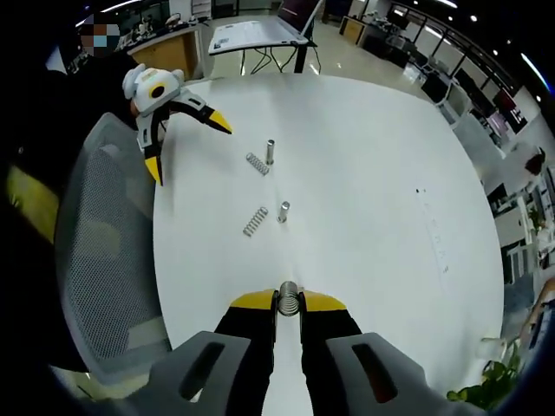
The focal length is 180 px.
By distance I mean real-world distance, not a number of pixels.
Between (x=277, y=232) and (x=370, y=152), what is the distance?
0.29 m

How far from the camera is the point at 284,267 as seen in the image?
27.6 cm

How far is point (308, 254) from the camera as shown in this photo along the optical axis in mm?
287

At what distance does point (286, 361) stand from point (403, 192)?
416mm

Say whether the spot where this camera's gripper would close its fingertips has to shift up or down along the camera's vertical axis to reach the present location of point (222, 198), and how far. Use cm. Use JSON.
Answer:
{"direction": "up", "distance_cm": 8.3}

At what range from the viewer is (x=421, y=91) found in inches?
100.16

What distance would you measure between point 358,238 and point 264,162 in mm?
225

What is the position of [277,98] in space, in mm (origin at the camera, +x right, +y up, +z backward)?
(-18, 301, -422)

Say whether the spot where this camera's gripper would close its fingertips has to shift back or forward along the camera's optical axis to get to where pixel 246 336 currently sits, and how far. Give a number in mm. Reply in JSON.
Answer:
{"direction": "back", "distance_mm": 65}

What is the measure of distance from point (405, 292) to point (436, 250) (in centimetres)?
14.8

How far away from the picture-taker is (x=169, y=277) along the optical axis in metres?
0.24

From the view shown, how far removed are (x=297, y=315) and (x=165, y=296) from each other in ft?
0.72

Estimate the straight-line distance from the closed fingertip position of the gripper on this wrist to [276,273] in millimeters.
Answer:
150

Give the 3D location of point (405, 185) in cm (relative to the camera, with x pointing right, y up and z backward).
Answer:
(28.8, 6.1, -36.8)

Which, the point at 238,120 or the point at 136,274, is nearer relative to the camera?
the point at 136,274

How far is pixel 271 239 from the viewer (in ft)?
0.95

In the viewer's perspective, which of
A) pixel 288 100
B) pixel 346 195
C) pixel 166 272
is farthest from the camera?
pixel 288 100

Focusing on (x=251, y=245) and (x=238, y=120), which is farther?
(x=238, y=120)

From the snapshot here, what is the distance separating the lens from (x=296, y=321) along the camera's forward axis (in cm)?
24.6

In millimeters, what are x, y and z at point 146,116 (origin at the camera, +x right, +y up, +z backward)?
(-224, 155, -206)

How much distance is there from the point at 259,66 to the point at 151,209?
2.49 m

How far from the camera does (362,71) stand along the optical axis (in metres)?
2.24

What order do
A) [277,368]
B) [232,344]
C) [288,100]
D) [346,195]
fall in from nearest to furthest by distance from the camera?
1. [232,344]
2. [277,368]
3. [346,195]
4. [288,100]

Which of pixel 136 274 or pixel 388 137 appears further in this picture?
pixel 388 137

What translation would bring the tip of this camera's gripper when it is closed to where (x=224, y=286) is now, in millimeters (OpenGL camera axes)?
(-97, -53, -128)

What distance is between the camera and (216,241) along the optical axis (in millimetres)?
277

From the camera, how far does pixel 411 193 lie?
363 mm
